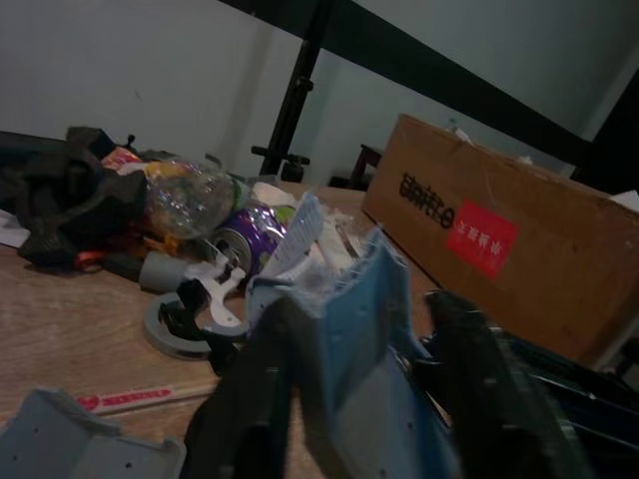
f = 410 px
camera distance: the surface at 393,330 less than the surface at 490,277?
yes

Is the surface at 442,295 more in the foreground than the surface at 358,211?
yes

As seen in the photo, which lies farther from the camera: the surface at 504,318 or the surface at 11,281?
the surface at 504,318

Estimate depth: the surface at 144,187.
about 12.0 inches

